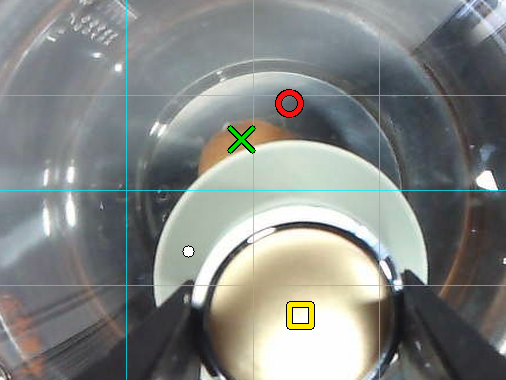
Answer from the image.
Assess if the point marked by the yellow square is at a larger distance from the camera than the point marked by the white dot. No.
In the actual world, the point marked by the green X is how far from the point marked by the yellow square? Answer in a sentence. Measured point to point, the point marked by the green X and the point marked by the yellow square are 13.3cm apart.
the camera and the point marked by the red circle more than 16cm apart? Yes.
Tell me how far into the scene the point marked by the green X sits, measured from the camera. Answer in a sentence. From the lens, the point marked by the green X is about 23.2cm away.
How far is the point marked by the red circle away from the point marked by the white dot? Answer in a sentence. The distance separating the point marked by the red circle and the point marked by the white dot is roughly 14.6cm.
